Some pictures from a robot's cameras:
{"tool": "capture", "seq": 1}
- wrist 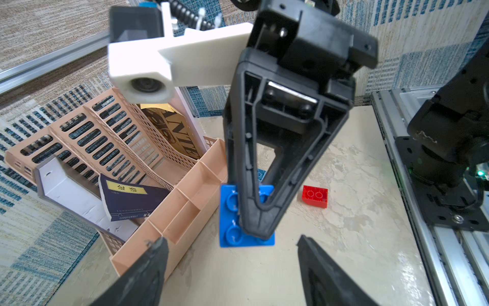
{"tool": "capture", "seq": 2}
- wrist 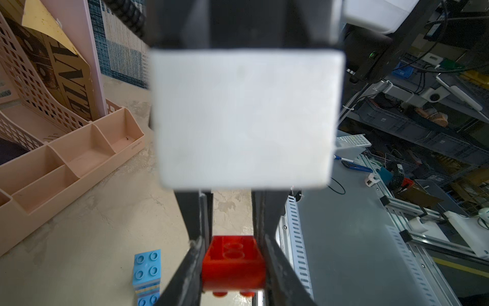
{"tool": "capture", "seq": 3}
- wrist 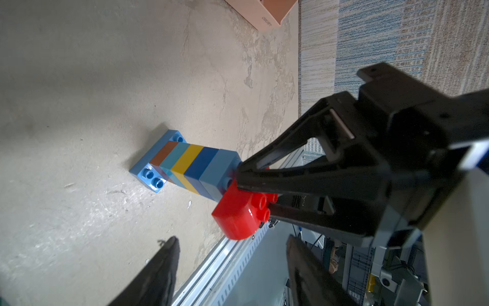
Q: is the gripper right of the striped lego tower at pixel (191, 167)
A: Yes.
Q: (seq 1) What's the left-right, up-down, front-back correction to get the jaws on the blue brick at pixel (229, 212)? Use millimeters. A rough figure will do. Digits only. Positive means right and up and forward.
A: (-4, 14, 9)
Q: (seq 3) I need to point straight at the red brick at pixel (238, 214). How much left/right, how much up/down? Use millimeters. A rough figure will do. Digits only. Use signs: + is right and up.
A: (1, 5)
